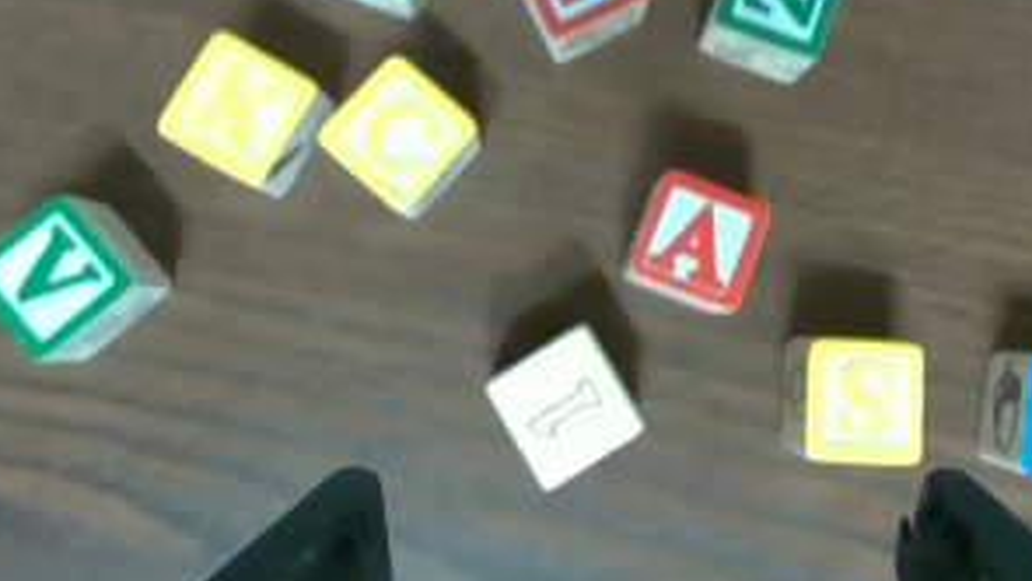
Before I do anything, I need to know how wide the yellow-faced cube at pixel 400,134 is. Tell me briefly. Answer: 3.4 cm, roughly.
